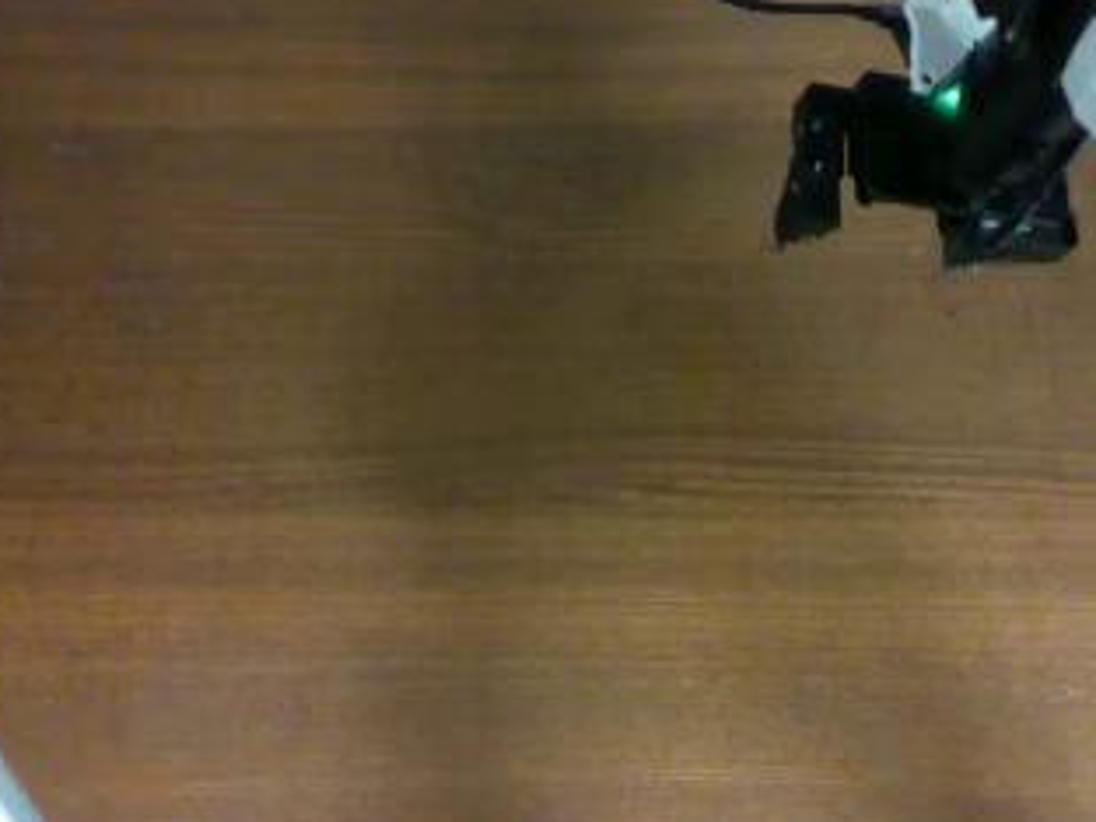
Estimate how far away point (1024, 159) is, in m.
0.69
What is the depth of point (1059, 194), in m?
0.75
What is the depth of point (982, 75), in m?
0.67
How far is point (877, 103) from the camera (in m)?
0.73
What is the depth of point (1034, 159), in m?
0.69
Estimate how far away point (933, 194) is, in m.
0.72
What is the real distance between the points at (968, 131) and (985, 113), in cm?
1.4
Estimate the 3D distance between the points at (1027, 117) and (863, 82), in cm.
9.2
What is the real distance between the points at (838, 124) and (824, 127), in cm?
0.8
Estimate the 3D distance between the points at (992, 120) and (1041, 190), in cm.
7.9
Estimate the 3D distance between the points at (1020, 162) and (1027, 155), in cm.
0.6
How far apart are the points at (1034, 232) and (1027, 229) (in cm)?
0.5
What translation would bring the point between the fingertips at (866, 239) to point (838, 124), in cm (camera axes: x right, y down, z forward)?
-2.6, -4.4, -8.1
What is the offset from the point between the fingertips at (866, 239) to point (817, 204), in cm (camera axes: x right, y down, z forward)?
-3.7, -0.5, -9.2
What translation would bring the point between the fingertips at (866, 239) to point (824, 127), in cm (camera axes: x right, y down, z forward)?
-3.2, -4.1, -8.5
